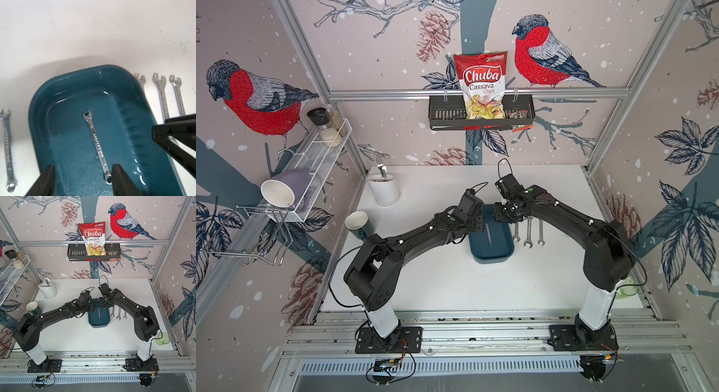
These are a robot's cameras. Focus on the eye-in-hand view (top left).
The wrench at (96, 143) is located 11.1 cm from the end effector's fingertips.
